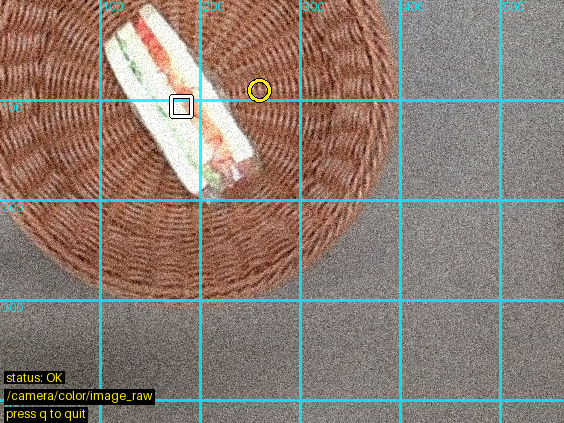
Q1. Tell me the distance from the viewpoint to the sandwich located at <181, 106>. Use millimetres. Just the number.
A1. 495

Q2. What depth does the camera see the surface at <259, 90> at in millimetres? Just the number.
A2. 579

